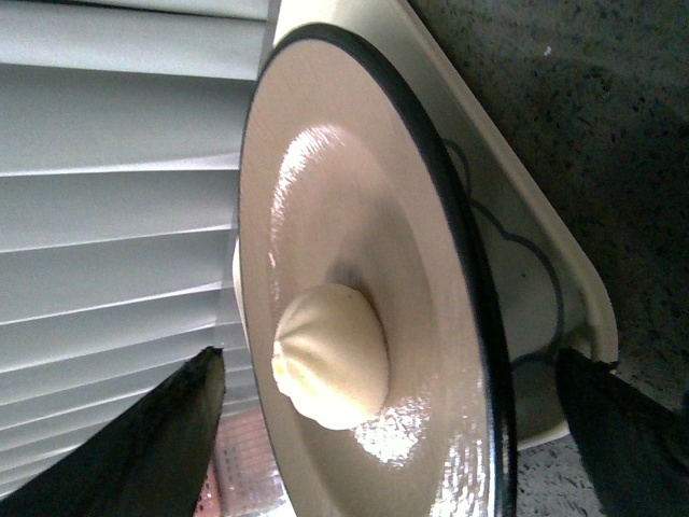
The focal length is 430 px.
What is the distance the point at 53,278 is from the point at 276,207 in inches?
17.60

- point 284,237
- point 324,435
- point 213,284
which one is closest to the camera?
point 324,435

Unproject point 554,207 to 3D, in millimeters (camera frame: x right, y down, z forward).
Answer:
(59, -16, 119)

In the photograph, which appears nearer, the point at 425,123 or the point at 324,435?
the point at 425,123

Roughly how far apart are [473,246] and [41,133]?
39.7 cm

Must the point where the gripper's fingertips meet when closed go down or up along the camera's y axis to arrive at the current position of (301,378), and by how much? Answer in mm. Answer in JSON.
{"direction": "down", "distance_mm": 20}

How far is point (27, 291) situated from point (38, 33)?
14.24 inches

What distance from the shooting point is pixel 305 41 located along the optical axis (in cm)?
13.6

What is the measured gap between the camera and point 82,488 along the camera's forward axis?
0.058 meters

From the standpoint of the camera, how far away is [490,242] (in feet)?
0.456

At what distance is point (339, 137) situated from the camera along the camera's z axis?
16.0 cm

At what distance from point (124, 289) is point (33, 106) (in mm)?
297

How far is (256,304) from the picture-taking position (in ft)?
0.893

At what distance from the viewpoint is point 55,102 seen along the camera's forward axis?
1.141 ft

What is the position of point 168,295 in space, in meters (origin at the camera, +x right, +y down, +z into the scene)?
(-0.260, 0.047, 0.630)

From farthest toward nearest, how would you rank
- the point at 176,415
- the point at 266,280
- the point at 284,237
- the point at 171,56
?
the point at 171,56 > the point at 266,280 > the point at 284,237 > the point at 176,415

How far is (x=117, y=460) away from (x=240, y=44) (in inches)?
13.46

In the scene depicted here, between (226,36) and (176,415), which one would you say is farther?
(226,36)

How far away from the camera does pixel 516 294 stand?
5.19 inches

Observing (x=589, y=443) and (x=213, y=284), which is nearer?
(x=589, y=443)

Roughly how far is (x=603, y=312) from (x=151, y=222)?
18.83 inches

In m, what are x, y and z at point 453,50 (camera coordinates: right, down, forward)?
(0.037, -0.073, 0.145)

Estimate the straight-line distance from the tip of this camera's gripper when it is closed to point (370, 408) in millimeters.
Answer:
70

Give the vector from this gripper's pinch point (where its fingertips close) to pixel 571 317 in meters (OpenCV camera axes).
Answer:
(0.052, -0.008, 0.013)

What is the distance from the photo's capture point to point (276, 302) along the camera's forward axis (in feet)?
0.848

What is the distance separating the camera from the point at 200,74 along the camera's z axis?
351 mm

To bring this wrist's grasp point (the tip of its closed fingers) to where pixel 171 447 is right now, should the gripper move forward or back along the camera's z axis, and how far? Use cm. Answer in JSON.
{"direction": "back", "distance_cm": 2.6}
